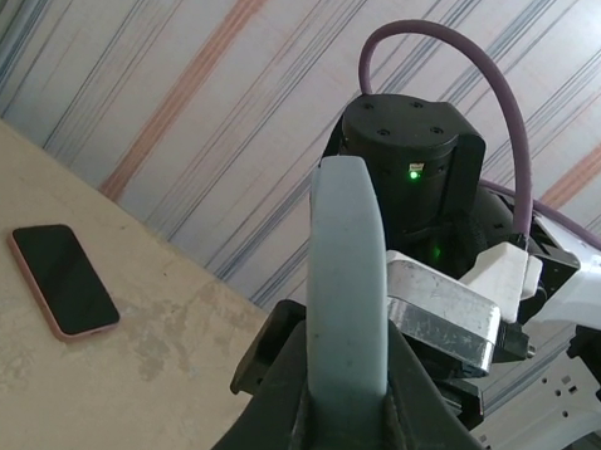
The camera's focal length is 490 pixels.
[request] Compared to 10cm, is the pink-cased phone near (62, 278) wider?
A. No
B. Yes
[reply] A
[request] depth of the pink-cased phone near (62, 278)
A. 105.9cm
B. 53.8cm
[reply] B
